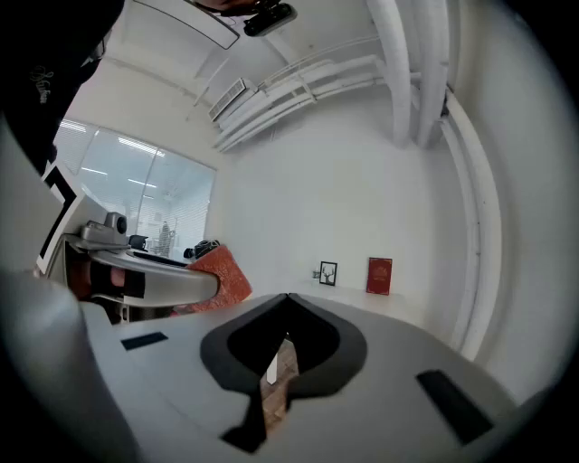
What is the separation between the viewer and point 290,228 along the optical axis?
1.44 meters

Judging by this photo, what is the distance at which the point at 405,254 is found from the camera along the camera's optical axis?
791mm

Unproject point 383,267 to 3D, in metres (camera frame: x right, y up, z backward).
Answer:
(0.658, -0.289, -0.841)

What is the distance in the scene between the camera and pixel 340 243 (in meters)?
1.10

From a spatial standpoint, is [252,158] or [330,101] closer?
[330,101]

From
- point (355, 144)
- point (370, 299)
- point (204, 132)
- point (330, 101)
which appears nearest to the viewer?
point (370, 299)

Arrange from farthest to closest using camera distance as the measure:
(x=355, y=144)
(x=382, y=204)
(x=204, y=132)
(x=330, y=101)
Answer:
(x=204, y=132) → (x=330, y=101) → (x=355, y=144) → (x=382, y=204)

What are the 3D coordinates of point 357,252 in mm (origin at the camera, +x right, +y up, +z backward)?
(533, -207, -1007)

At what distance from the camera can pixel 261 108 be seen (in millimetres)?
1464

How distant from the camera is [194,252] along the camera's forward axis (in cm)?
158.4

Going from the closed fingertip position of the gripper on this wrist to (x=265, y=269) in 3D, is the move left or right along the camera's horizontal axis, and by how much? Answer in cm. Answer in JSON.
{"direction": "left", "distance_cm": 28.9}

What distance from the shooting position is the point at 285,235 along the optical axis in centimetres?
146.3

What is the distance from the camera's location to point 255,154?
2.14 metres

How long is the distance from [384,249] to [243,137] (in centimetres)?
248.8

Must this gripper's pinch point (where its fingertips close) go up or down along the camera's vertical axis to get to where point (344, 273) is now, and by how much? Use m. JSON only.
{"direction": "down", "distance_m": 0.331}

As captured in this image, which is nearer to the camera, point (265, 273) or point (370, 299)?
point (370, 299)

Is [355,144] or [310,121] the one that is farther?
[310,121]

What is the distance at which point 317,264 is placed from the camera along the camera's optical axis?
3.928ft

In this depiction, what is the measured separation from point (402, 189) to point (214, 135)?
3.14 meters

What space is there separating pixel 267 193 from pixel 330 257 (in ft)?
3.75

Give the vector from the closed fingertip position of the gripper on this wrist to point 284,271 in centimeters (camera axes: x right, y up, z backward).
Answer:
(-5.6, -42.2, -128.9)

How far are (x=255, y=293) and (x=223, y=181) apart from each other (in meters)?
2.10

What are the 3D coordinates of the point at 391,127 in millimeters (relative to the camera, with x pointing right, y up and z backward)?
(931, 914, -922)

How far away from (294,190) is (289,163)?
1.322 feet

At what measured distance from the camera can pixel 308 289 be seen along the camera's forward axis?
1.03 meters

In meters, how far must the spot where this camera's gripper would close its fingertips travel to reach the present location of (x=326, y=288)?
1.10

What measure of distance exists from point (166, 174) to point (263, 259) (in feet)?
6.87
